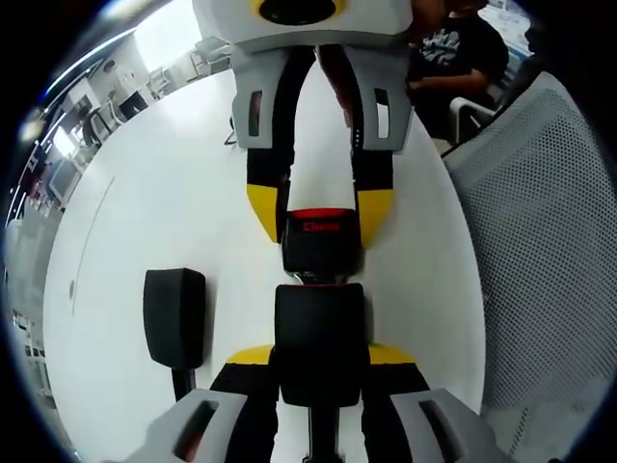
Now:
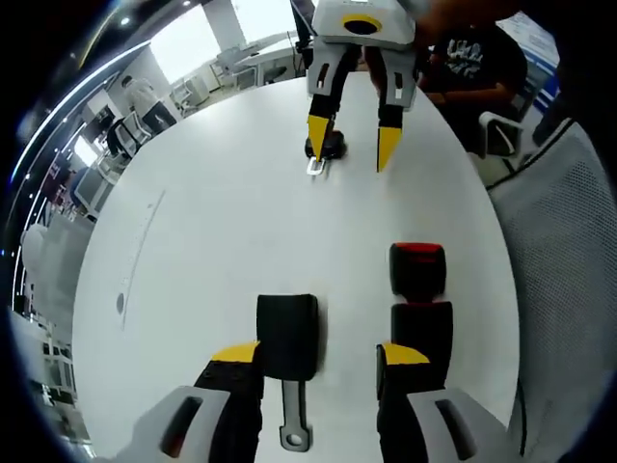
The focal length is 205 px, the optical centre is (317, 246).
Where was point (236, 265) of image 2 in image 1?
[149, 242]
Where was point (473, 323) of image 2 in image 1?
[413, 320]
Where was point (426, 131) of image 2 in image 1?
hidden
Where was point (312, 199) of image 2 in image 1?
[225, 170]
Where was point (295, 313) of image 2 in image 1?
[172, 289]
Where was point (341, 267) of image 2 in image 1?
[237, 241]
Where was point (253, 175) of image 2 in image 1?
[181, 153]
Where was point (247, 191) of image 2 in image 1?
[172, 169]
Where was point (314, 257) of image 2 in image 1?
[212, 230]
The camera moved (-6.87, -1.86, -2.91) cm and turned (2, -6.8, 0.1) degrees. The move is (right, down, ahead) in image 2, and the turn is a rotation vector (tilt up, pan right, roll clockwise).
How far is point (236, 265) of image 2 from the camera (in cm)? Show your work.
Same point in image 1: (149, 242)
Lens distortion: too large to triangulate
Estimated depth: about 21.2 cm
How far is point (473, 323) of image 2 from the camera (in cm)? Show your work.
Same point in image 1: (413, 320)
Lens distortion: too large to triangulate
Estimated depth: about 14.3 cm
